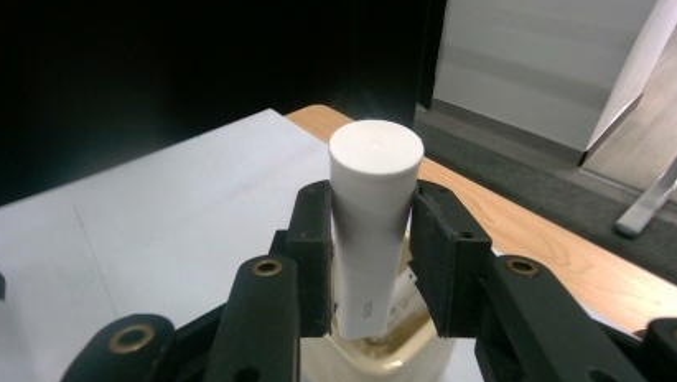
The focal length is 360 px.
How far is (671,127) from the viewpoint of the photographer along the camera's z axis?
1697mm

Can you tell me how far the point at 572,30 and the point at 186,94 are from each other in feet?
4.34

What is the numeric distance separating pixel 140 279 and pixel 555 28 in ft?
5.04

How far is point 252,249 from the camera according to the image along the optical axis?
35.1cm

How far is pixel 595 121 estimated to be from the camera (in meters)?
1.35

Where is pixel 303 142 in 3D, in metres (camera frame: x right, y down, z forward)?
(-0.048, -0.068, 0.500)

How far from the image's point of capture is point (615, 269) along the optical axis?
0.34 metres

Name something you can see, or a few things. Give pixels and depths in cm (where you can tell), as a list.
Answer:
- cream cup (387, 356)
- white tube (371, 232): 9.6 cm

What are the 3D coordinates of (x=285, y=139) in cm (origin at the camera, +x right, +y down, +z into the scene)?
(-7.4, -7.3, 50.6)

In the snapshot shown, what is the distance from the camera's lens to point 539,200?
4.407 feet

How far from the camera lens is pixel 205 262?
1.119 ft

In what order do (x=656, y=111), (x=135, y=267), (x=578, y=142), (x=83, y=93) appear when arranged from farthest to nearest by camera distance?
(x=656, y=111) > (x=578, y=142) > (x=83, y=93) > (x=135, y=267)

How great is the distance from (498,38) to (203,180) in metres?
1.46

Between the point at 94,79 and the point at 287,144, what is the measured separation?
0.36 metres

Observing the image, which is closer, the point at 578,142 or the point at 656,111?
the point at 578,142

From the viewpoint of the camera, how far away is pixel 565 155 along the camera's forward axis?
148.6 cm

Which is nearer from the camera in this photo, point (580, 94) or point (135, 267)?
point (135, 267)

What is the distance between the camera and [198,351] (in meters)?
0.06
